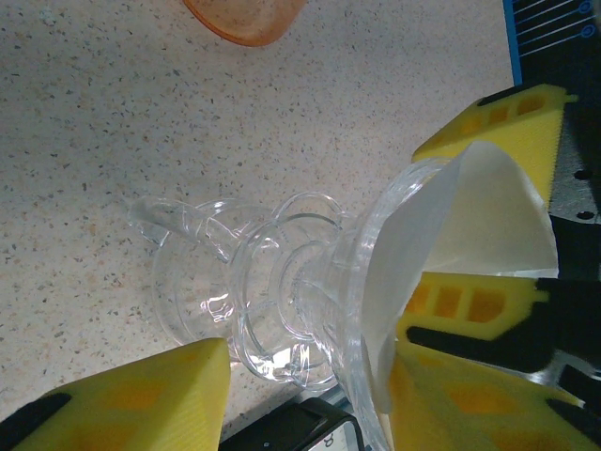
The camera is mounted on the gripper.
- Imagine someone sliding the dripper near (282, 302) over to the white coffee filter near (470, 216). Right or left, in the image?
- right
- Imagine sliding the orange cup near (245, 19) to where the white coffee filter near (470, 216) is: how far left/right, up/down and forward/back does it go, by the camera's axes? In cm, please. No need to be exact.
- right 11 cm; down 16 cm; back 14 cm
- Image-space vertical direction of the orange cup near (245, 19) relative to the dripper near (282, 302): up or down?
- up
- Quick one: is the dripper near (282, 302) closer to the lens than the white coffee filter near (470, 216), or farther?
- farther
